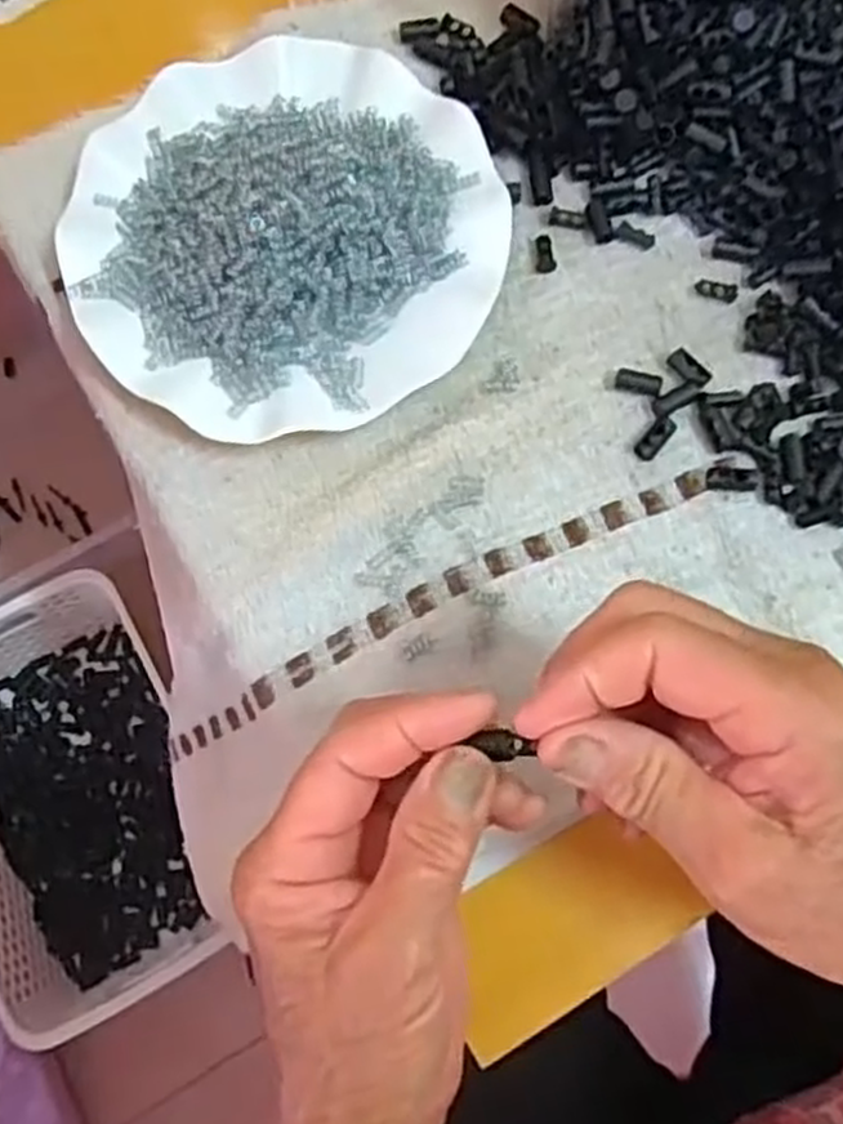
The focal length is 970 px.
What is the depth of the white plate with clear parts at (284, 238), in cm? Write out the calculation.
Edge pixels: (55, 238), (511, 238)
Actual size: about 19.1 cm
Size in the image = 511 - 55 = 456 px
Distance from the camera = focal length * actual size / size in the image = 970 * 19.1 / 456 = 40.6 cm
